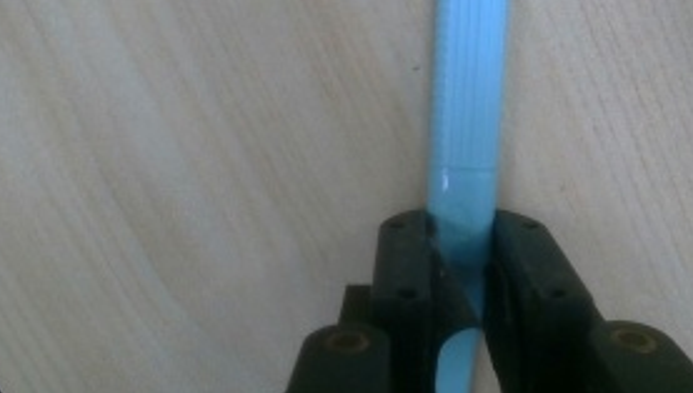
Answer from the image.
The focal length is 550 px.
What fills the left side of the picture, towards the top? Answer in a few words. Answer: A pale wood-grain surface
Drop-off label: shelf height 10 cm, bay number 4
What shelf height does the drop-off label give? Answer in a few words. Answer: 10 cm
Along the viewing direction, how far away is the surface at (481, 201), in inches? Digits only. Answer: 3.4
What's the camera's distance to the slim light-blue plastic handle at (469, 106), in inches? Digits only. Answer: 3.4
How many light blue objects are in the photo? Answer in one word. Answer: One
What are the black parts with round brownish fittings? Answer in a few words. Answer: The gripper's jaws
